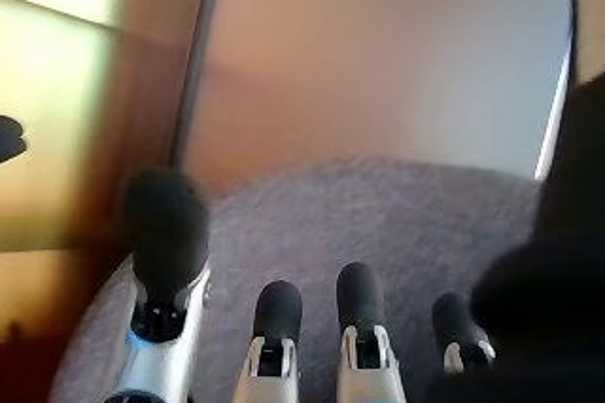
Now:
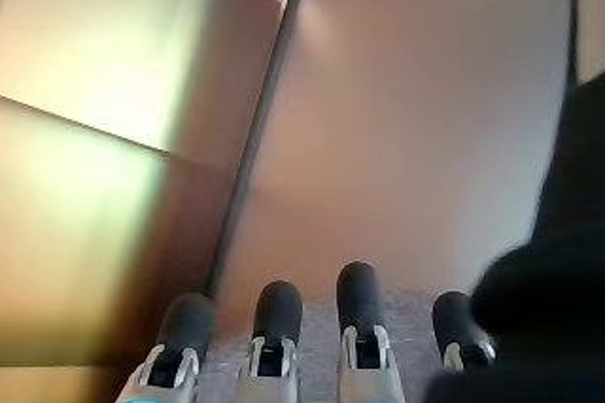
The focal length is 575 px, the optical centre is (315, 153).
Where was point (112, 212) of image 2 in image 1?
[59, 93]
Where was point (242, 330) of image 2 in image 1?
[215, 205]
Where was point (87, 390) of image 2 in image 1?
[58, 274]
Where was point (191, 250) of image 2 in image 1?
[150, 130]
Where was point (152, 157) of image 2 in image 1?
[96, 33]
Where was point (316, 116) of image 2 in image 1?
out of view
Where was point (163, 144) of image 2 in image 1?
[106, 17]
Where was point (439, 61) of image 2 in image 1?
out of view
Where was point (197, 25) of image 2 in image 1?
out of view
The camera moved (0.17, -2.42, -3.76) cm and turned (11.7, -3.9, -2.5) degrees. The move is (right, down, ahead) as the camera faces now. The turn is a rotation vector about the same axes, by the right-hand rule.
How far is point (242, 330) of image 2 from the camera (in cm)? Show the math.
Match in image 1: (215, 205)
Lens distortion: small
Corrected for the turn = (215, 205) rotated by (-11.7, 3.9, 2.5) degrees = (247, 322)
Shift in y = 322 − 330 = -8 px, too small to triangulate
Depth by eye ≈ 126.7 cm
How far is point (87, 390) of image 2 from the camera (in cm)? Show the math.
Match in image 1: (58, 274)
Lens distortion: small
Corrected for the turn = (58, 274) rotated by (-11.7, 3.9, 2.5) degrees = (81, 387)
Shift in x = 81 − 87 = -6 px, too small to triangulate
Depth by eye ≈ 114.9 cm
